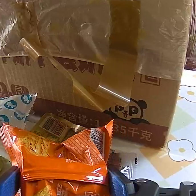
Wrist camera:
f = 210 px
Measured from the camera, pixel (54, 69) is 247mm away.
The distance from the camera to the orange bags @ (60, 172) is 117mm.
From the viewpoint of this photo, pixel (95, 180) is 118mm away.
